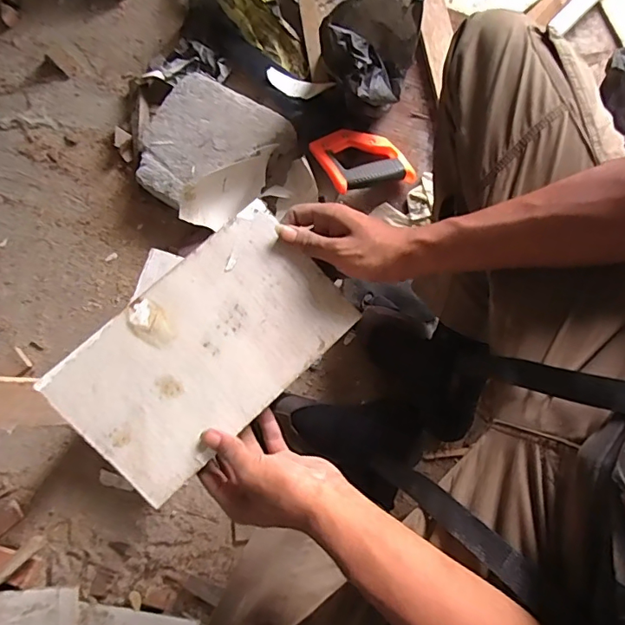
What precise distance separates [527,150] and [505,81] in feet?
0.25

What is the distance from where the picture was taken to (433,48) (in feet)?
2.48

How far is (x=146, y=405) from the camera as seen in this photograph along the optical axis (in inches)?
17.61

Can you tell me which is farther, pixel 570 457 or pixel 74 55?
pixel 74 55

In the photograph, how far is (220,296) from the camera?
456 millimetres

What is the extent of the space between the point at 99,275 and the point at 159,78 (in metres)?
0.33

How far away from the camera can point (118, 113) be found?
0.82 m

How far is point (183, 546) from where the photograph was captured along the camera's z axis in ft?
2.37

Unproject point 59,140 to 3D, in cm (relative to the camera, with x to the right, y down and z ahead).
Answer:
(-41.7, -28.5, 82.4)

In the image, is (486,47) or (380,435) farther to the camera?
(380,435)

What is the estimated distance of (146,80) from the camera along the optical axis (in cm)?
80.1

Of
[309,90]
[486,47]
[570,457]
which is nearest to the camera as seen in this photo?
[570,457]

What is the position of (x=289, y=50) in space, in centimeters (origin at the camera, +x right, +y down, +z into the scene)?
(-3.8, -44.2, 81.1)

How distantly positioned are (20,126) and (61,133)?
0.07 metres

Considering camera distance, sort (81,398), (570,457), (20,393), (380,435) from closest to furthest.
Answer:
(570,457) < (81,398) < (20,393) < (380,435)

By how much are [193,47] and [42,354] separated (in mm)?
544

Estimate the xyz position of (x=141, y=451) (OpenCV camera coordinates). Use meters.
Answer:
(-0.147, 0.119, 0.445)

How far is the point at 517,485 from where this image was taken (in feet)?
1.27

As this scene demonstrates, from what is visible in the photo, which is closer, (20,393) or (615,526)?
(615,526)

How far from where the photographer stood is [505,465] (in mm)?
400

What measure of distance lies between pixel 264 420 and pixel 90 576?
0.44 metres

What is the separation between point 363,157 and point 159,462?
0.53 m

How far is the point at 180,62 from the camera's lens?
0.79 m
